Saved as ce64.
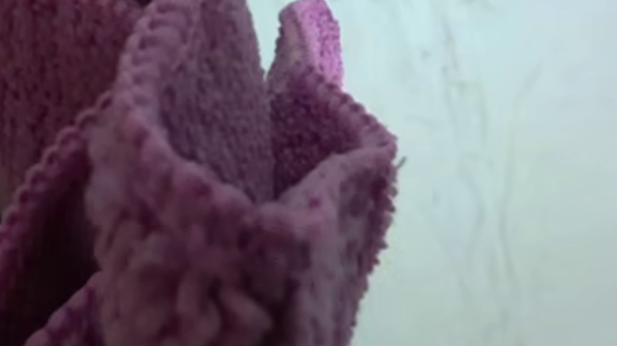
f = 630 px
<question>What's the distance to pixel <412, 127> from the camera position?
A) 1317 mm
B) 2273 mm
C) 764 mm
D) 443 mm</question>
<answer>D)</answer>
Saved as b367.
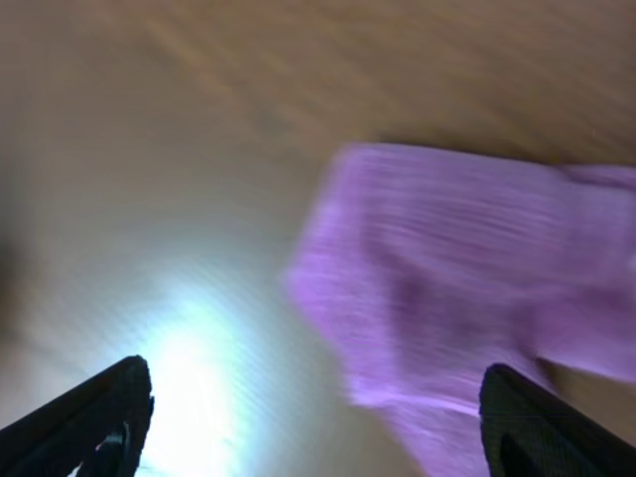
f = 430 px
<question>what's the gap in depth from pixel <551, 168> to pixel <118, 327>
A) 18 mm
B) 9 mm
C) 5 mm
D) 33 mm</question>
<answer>D)</answer>
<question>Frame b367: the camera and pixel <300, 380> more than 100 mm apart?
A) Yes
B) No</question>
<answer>A)</answer>
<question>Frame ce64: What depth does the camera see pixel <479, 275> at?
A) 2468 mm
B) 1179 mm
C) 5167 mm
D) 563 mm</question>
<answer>D)</answer>
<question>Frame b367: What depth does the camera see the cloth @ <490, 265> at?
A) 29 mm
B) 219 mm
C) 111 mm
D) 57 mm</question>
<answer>B)</answer>
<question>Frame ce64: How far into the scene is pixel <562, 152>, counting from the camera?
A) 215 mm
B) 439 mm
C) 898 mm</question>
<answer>B)</answer>
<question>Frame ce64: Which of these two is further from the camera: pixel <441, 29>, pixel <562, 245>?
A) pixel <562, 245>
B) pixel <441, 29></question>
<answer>A)</answer>
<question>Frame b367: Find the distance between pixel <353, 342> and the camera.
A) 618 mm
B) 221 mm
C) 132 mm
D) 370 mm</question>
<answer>B)</answer>
